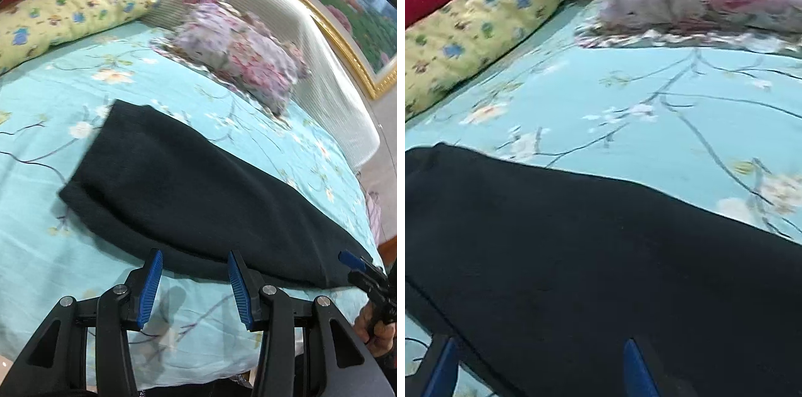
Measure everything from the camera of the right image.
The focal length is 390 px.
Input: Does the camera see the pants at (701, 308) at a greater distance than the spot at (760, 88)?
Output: nope
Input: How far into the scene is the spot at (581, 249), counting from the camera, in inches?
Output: 8.9 inches
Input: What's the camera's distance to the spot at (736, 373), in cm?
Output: 14.9 centimeters
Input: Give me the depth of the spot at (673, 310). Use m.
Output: 0.184 meters
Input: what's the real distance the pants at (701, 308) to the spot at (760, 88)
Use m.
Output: 0.260 meters
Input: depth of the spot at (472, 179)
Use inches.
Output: 11.9 inches
